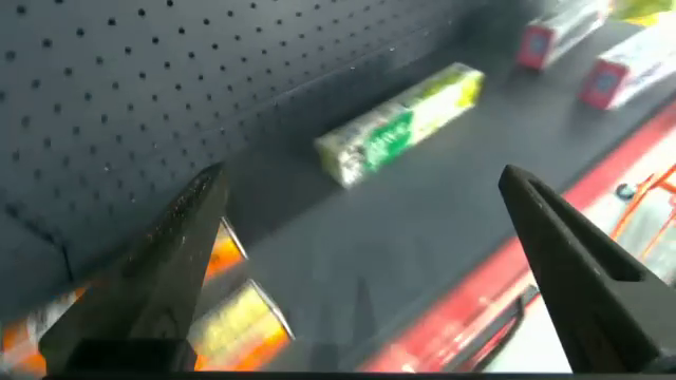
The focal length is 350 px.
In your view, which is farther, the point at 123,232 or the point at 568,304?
the point at 123,232

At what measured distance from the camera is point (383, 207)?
36.1 cm

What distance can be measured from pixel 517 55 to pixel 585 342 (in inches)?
22.03

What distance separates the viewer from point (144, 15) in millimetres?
278

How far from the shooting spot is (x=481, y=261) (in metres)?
0.327

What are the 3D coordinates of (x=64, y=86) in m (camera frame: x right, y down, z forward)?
(-0.220, -0.087, 0.275)

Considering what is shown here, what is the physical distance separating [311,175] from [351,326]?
0.543 feet

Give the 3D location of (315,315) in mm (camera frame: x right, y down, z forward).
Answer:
(-19, 103, 294)

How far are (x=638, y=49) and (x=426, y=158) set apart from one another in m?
0.325

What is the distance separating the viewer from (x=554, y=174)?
38.6cm

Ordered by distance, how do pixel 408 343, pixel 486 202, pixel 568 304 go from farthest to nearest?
pixel 486 202, pixel 408 343, pixel 568 304

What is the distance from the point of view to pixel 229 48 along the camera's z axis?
0.340m

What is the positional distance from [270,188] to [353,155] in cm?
9.4

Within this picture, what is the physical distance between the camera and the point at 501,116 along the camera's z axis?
1.467 feet

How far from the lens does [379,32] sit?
0.451 meters

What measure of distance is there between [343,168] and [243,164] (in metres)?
0.112

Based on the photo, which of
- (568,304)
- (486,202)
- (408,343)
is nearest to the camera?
(568,304)

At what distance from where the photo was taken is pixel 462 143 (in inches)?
16.58

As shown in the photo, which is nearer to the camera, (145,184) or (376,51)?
(145,184)

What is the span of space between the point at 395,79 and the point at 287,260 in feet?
1.042

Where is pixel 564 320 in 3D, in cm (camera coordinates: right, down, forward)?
(5.9, 3.3, 8.9)

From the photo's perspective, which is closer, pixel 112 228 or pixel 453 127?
pixel 112 228

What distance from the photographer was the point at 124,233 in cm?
32.8
